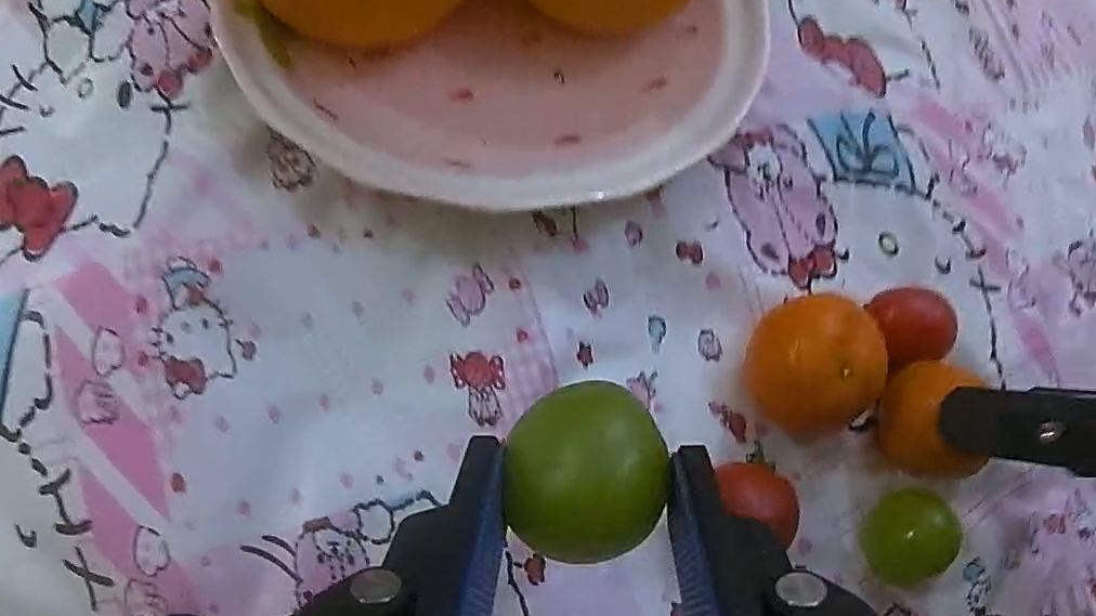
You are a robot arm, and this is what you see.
Prompt: Seen through the back of a slide of this image, which side holds the small orange fruit near (818, 357), right or left?
A) right
B) left
Response: B

Prompt: Which would a vertical shutter slit moving right-to-left across the frame expose first, the green fruit near (583, 460) or the small orange fruit near (818, 357)?
A) the small orange fruit
B) the green fruit
Response: A

Prompt: If an editor dragged the two together until they overlapped, respecting occlusion by depth, which of the small orange fruit near (818, 357) or the green fruit near (583, 460) would get covered?
A) the small orange fruit
B) the green fruit
Response: A

